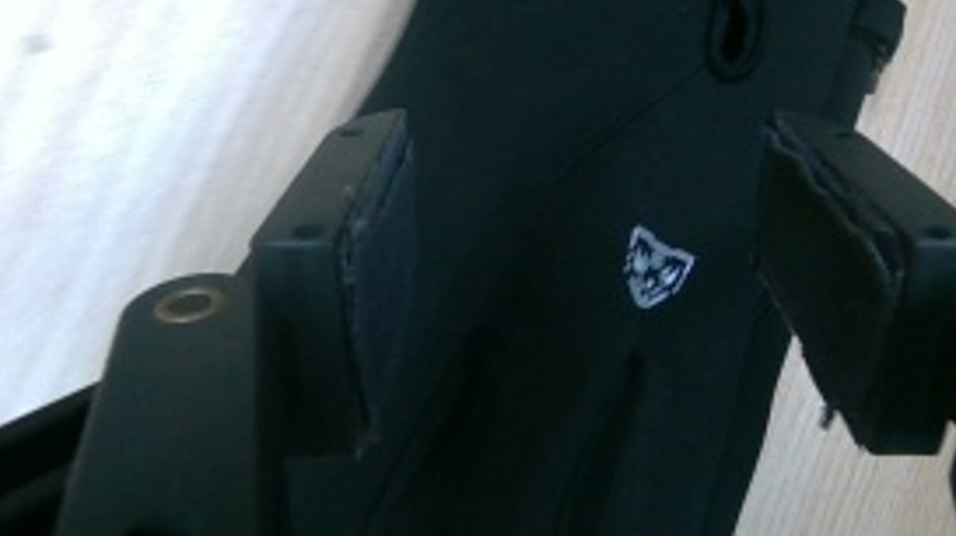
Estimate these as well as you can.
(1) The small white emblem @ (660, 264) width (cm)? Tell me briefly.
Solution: Just about 1.2 centimeters.
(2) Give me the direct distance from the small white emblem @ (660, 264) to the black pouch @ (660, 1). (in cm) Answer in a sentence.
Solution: I'd say 5.2 centimeters.
